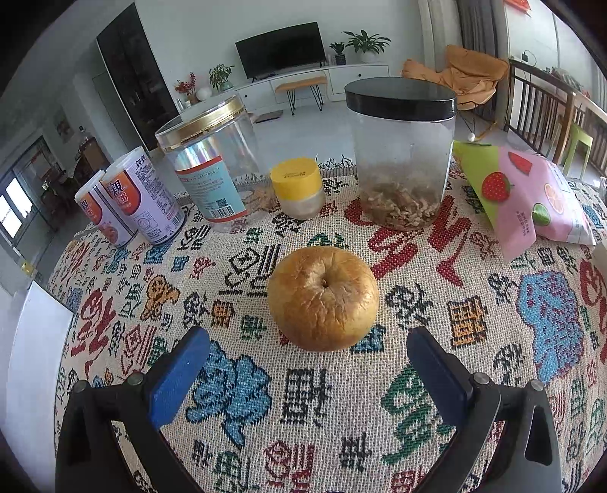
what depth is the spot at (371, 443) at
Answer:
10.4 cm
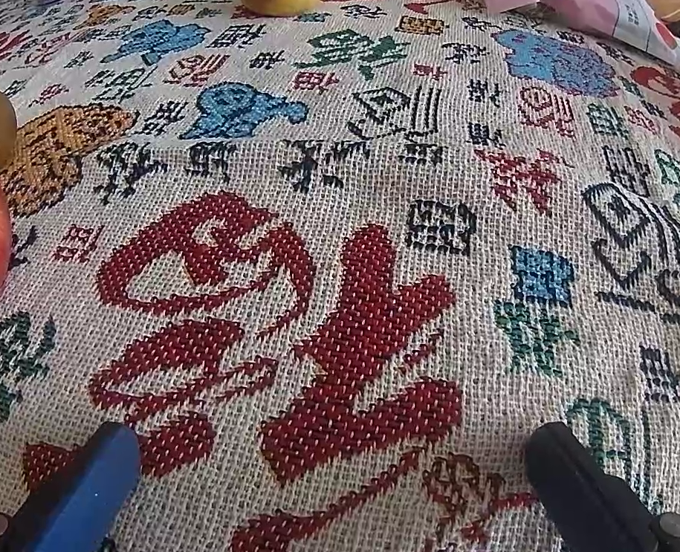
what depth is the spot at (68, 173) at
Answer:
17.4 cm
